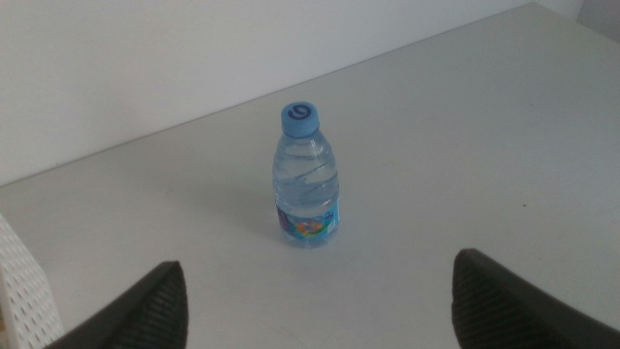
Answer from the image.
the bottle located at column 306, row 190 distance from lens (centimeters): 39.6
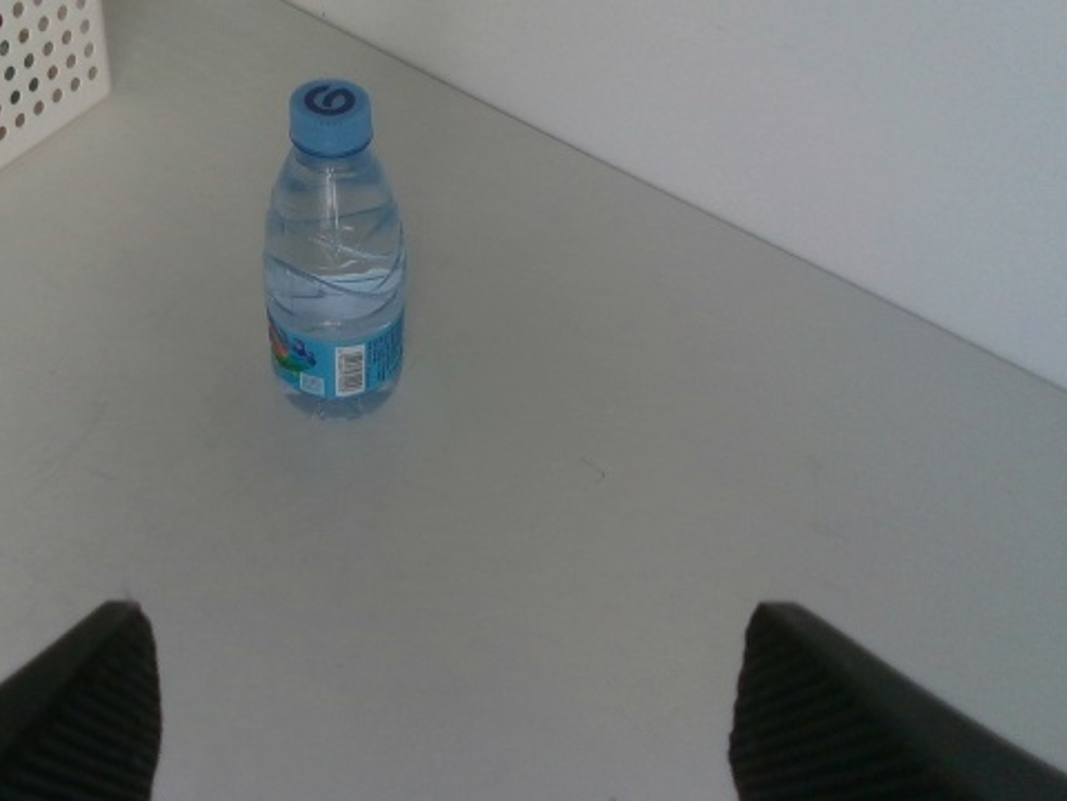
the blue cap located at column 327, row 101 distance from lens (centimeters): 38.5
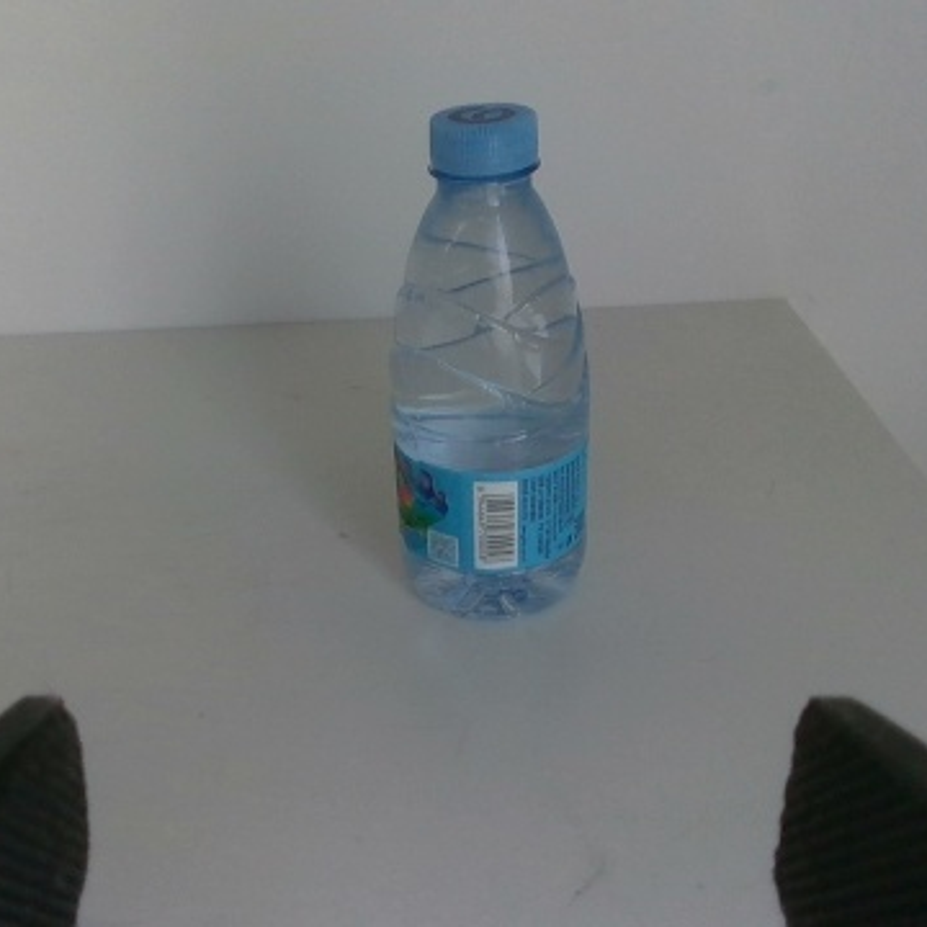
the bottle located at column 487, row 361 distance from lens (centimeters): 35.4
